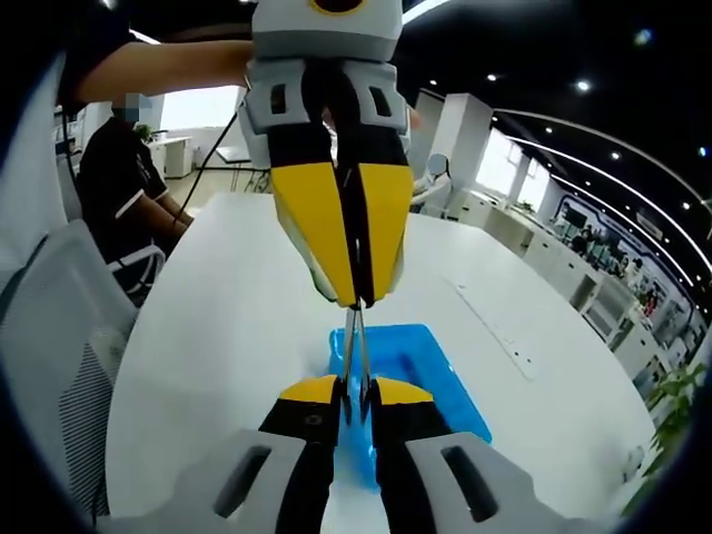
<question>Which of the spot at pixel 297,257 and the spot at pixel 187,152 is the camera farther from?
Options: the spot at pixel 297,257 | the spot at pixel 187,152</question>
<answer>the spot at pixel 187,152</answer>
<question>If you measured from the camera, would the spot at pixel 517,169 or the spot at pixel 210,167 be closer?
Options: the spot at pixel 210,167 | the spot at pixel 517,169</question>
<answer>the spot at pixel 210,167</answer>
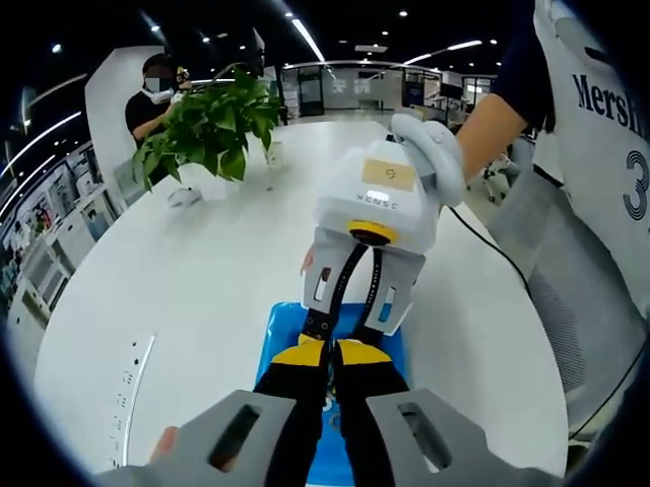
<question>Which of the container seen at 276,341 and the spot at pixel 329,204 is the camera farther from?
Options: the spot at pixel 329,204 | the container seen at 276,341</question>
<answer>the container seen at 276,341</answer>
<question>If you measured from the camera, would the spot at pixel 229,196 or the potted plant seen at 218,121 be closer?
Options: the spot at pixel 229,196 | the potted plant seen at 218,121</question>
<answer>the potted plant seen at 218,121</answer>
